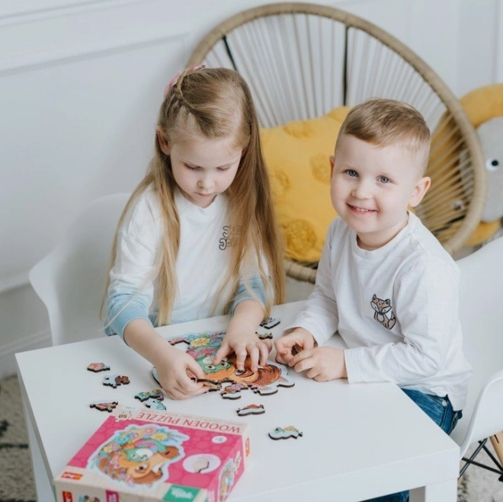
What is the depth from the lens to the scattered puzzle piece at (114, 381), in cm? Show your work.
Edge pixels: (102, 381), (130, 381)
Physical size parallel to the image plane ≈ 4.4 cm
Size in the image = 130 - 102 = 28 px
Focal length ≈ 820 px
Distance = focal length × physical size / size in the image = 820 × 4.4 / 28 = 128.9 cm
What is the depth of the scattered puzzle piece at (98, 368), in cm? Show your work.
Edge pixels: (86, 367), (109, 367)
Physical size parallel to the image plane ≈ 3.9 cm
Size in the image = 109 - 86 = 23 px
Distance = focal length × physical size / size in the image = 820 × 3.9 / 23 = 139.0 cm
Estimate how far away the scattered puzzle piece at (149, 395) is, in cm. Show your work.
Edge pixels: (134, 397), (163, 394)
Physical size parallel to the image plane ≈ 4.6 cm
Size in the image = √((163 - 134)² + (397 - 394)²) = 29 px
Distance = focal length × physical size / size in the image = 820 × 4.6 / 29 = 130.1 cm
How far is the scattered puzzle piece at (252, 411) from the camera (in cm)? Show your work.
Edge pixels: (236, 411), (264, 408)
Physical size parallel to the image plane ≈ 4.2 cm
Size in the image = √((264 - 236)² + (411 - 408)²) = 28 px
Distance = focal length × physical size / size in the image = 820 × 4.2 / 28 = 123.0 cm
